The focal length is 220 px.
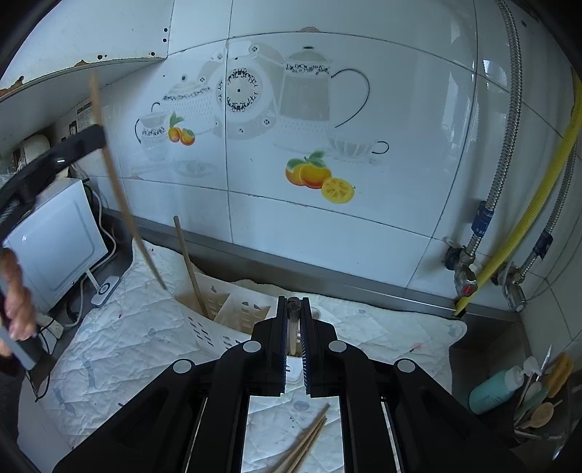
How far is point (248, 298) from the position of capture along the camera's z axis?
0.30 m

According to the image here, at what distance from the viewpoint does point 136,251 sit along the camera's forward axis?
1.601 ft

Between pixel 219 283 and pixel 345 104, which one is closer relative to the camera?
pixel 345 104

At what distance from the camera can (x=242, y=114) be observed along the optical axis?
270mm

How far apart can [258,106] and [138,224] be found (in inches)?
16.51

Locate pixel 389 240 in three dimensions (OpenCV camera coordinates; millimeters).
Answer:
(150, -10, 315)

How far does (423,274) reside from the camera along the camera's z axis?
0.33 meters

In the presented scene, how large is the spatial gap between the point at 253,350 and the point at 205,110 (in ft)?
1.12

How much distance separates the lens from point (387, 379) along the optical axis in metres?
0.06

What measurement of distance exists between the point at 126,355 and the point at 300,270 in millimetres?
379

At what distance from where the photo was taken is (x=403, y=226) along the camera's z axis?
294mm

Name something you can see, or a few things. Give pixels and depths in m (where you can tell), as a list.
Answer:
- thin metal utensil handle (293, 323)
- white appliance (54, 239)
- yellow hose (527, 218)
- teal bottle (494, 392)
- holder (218, 316): 0.277 m
- white quilted cloth (145, 345): 0.332 m

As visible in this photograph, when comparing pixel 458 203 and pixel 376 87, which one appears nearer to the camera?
pixel 376 87

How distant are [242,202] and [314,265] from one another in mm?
163

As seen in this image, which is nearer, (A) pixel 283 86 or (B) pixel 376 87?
(B) pixel 376 87

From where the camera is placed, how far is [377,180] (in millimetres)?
271

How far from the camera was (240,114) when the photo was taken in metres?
0.27

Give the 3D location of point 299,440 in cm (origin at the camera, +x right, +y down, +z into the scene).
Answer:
(1.3, 28.5, 24.0)
